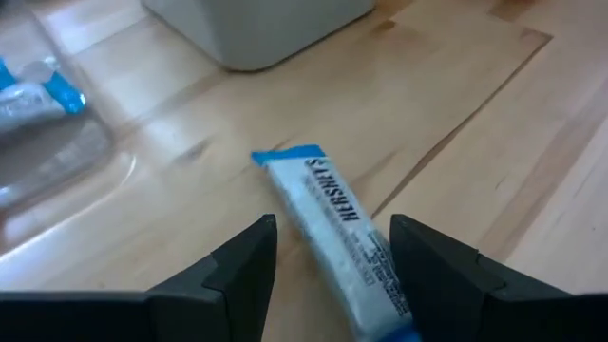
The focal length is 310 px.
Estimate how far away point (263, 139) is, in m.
0.150
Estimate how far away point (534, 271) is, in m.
0.104
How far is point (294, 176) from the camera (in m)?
0.122
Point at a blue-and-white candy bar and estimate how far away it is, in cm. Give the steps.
Position in the image: (323, 203)
Edges: (316, 258), (373, 225)
Size in pixels = sqrt((373 - 316)^2 + (258 - 225)^2) = 66 px
Physical size: about 2.3 cm
Distance = focal length * physical size / size in pixels = 310 * 2.3 / 66 = 10.8 cm
